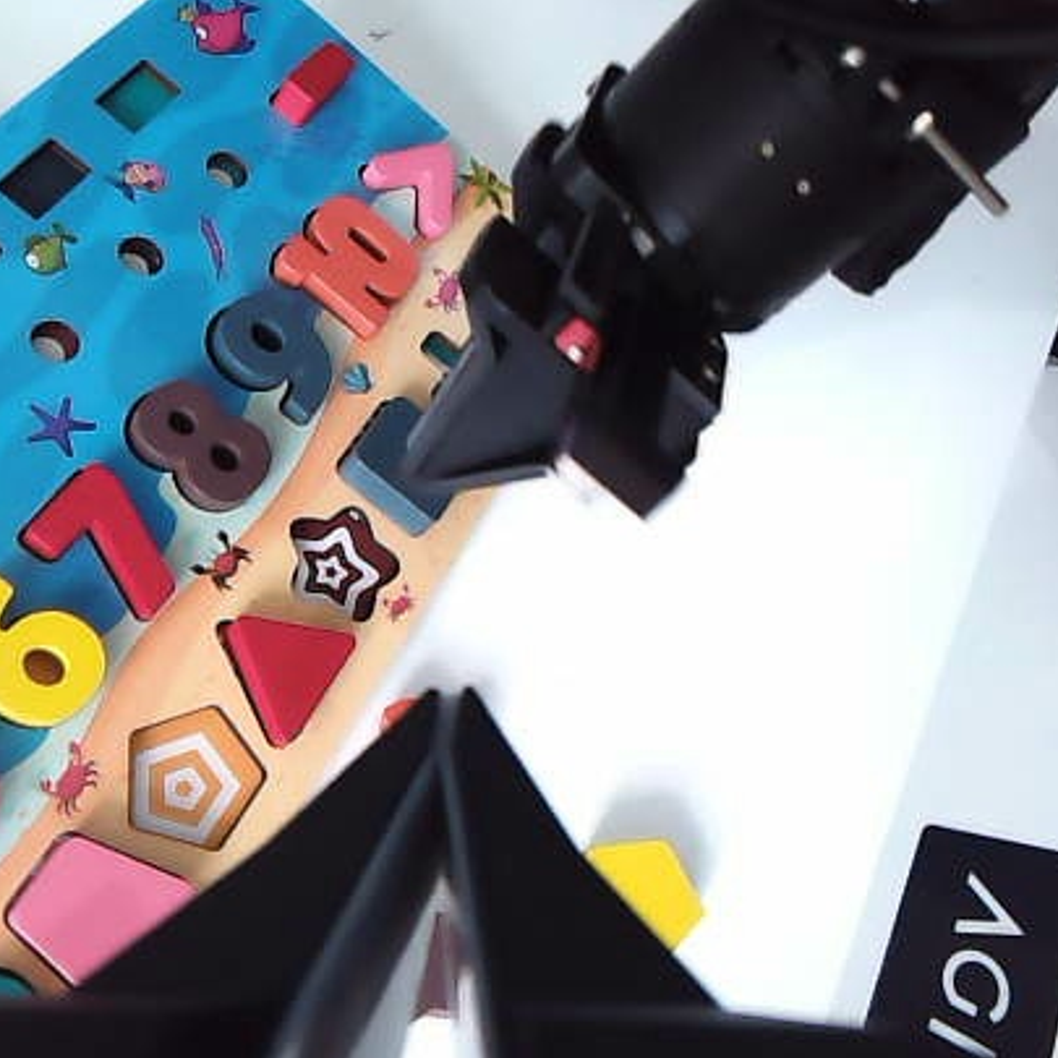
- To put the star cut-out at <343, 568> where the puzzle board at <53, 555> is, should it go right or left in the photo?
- left
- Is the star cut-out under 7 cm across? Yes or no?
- yes
